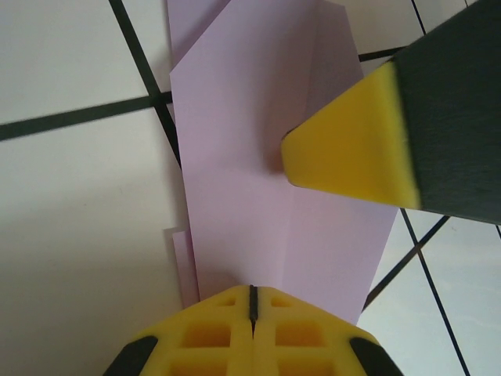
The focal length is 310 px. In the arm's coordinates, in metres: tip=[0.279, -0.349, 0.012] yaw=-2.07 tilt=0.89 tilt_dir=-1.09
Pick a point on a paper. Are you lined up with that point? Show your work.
Paper: pixel (263, 231)
Spot straight below the gripper: (243, 300)
Gap right in the picture ≈ 0.007 m
Gap up in the picture ≈ 0.022 m
Picture right, in the arm's axes = (cos(yaw), sin(yaw)) = (cos(-2.07), sin(-2.07)) = (-0.479, -0.878)
Picture up, in the arm's axes = (-sin(yaw), cos(yaw)) = (0.878, -0.479)
Move = gap right × picture right + gap up × picture up = 0.007 × (-0.479, -0.878) + 0.022 × (0.878, -0.479) = (0.016, -0.017) m
Goal = tip + move = (0.279, -0.349) + (0.016, -0.017) = (0.295, -0.366) m
Distance to move = √(0.016² + (-0.017)²) = 0.023 m
Lined up (within 0.02 m)? 0.023 ≥ 0.02, so no
